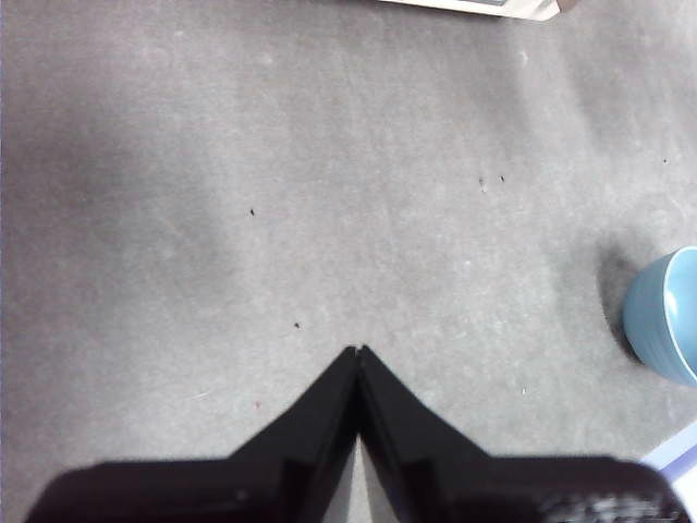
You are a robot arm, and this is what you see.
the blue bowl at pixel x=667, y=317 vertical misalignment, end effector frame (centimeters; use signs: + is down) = 10.0
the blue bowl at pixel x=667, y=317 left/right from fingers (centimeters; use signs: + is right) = 23.3
